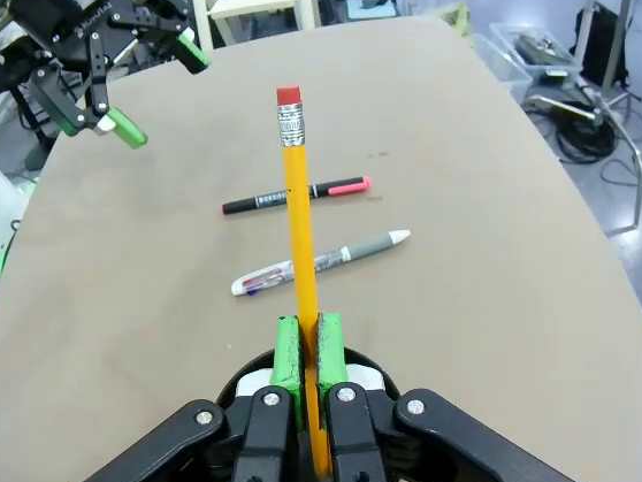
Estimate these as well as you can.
Please estimate how far the surface at [396, 300] lies from the surface at [98, 321]. Give it in inches.
Answer: 9.5 inches.
How far back from the lens is the surface at [349, 159]? Give it in inches.
Answer: 15.3 inches.
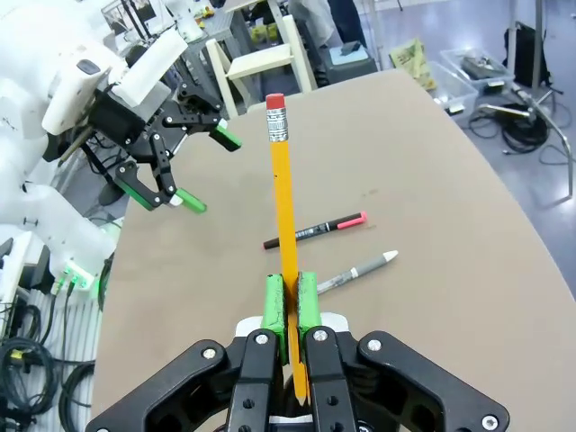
Please estimate how far the surface at [264, 356] lies from the surface at [218, 355]. Give it in inches.
Answer: 0.5 inches.
How far back from the lens is the surface at [252, 176]? Give it in inches.
Answer: 20.0 inches.
